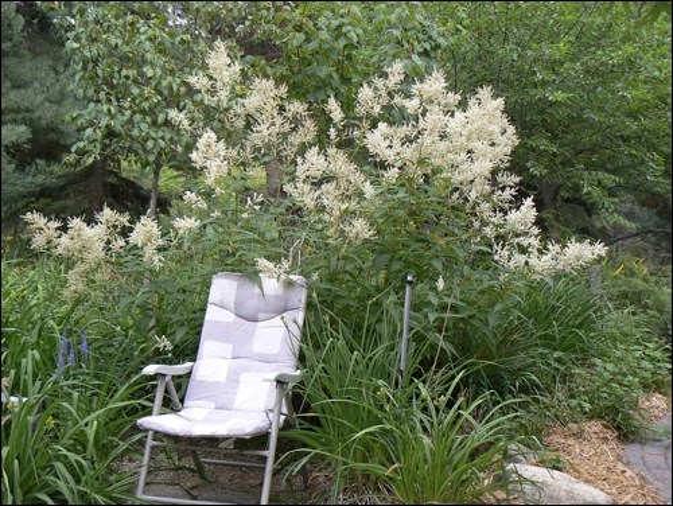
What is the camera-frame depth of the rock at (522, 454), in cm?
329.3
